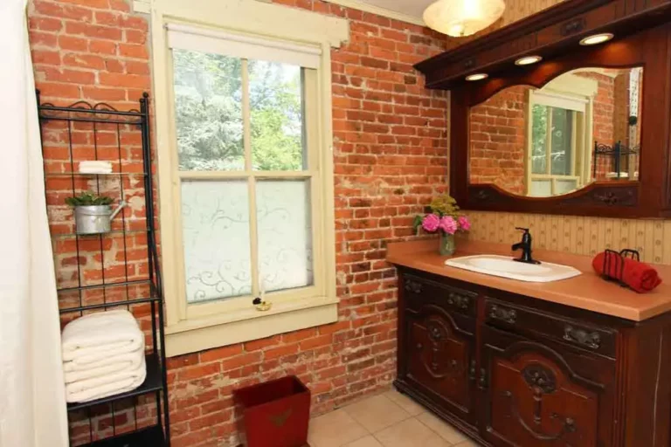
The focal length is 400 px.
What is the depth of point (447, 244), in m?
2.79
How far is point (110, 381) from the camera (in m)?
1.67
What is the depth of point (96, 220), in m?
1.77
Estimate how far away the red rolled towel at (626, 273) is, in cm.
174.3
